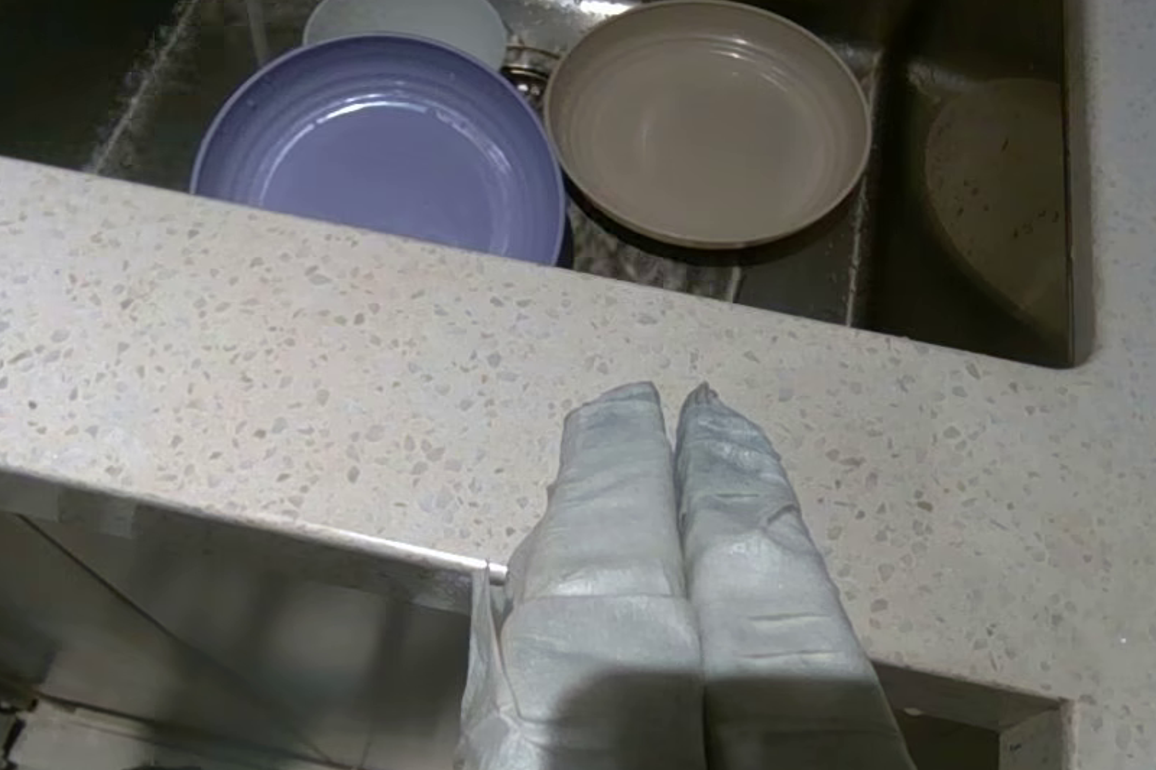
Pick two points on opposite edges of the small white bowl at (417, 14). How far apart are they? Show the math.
Actual span ≈ 12.0 cm
Edges: (320, 2), (505, 26)
Span in the image = √((505 - 320)² + (26 - 2)²) = 187 px
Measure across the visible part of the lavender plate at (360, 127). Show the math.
Actual span ≈ 17.6 cm
Edges: (227, 101), (556, 166)
Span in the image = √((556 - 227)² + (166 - 101)²) = 335 px
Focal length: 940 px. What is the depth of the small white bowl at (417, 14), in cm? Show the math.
Distance = focal length · actual span / span in the image = 940 · 12.0 / 187 = 60.3 cm
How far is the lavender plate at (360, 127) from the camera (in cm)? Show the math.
Distance = focal length · actual span / span in the image = 940 · 17.6 / 335 = 49.4 cm
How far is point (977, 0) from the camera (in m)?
0.500
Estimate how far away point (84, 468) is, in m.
0.247
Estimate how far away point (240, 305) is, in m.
0.269
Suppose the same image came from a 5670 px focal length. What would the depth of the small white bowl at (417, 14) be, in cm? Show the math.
Distance = focal length · actual span / span in the image = 5670 · 12.0 / 187 = 363.9 cm
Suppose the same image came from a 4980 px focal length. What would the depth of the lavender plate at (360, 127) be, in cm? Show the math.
Distance = focal length · actual span / span in the image = 4980 · 17.6 / 335 = 261.6 cm
